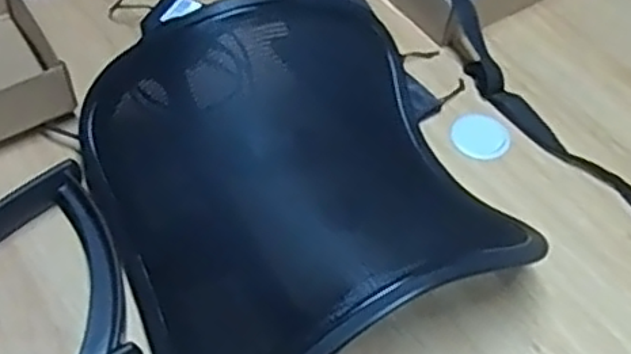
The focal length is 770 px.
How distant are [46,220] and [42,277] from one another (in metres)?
0.065

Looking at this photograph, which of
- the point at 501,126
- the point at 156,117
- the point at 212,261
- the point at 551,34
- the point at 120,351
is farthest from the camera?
the point at 551,34

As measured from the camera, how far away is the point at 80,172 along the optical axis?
0.837 metres

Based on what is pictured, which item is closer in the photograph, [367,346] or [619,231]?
[367,346]

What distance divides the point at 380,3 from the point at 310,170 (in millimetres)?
369

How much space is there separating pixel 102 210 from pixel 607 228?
54.9 cm

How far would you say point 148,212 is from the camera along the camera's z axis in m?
0.803

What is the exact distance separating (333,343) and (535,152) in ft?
1.398

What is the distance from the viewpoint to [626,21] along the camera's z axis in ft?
3.672

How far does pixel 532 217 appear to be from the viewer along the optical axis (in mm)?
860

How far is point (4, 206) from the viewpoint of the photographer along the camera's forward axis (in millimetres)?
779

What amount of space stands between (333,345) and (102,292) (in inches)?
10.08

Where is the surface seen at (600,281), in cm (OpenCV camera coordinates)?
(29.9, 11.0, 81.8)

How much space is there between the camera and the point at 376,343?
2.465 feet

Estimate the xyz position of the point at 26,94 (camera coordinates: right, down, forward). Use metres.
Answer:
(-0.321, -0.092, 0.842)

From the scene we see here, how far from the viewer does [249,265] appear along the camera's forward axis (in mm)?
770

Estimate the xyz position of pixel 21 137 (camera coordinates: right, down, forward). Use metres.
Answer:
(-0.339, -0.045, 0.871)

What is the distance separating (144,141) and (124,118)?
39 mm

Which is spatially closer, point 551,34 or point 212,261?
point 212,261

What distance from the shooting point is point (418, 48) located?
40.02 inches

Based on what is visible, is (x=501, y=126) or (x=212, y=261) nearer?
(x=212, y=261)

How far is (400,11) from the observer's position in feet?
3.448

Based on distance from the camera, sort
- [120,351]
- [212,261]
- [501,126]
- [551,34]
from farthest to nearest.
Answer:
[551,34], [501,126], [212,261], [120,351]
